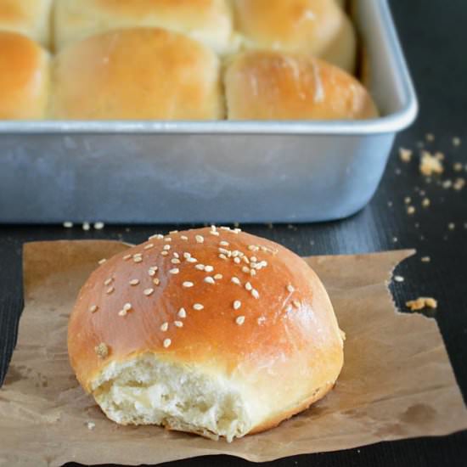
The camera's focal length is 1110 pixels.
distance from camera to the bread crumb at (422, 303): 39.9 centimeters
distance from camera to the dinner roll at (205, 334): 32.5 centimeters
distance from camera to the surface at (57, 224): 43.6 centimeters
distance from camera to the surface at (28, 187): 41.5 centimeters
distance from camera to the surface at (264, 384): 32.5 centimeters
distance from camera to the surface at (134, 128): 39.6 centimeters
